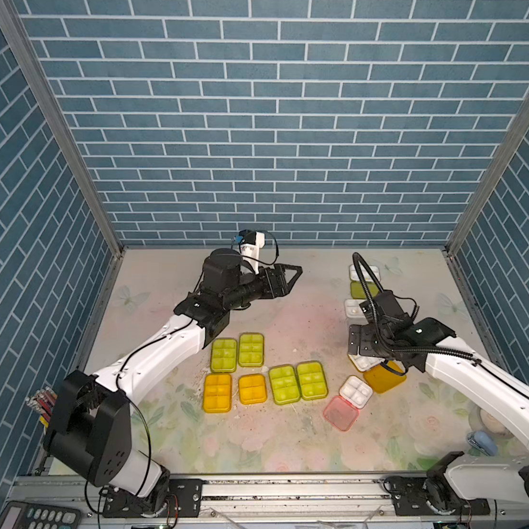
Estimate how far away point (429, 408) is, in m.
0.89
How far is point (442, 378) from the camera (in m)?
0.55
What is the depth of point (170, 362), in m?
0.54
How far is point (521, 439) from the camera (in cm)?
45.7
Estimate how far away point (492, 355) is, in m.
1.02
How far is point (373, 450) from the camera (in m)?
0.82
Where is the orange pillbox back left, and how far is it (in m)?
(217, 388), 0.902 m
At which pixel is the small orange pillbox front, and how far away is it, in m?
(252, 389), 0.900 m
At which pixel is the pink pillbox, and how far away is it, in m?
(356, 393), 0.897 m
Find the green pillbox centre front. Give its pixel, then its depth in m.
(286, 387), 0.898 m
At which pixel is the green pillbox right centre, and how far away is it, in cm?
(311, 375), 92.0 cm
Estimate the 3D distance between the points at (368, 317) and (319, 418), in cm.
34.0
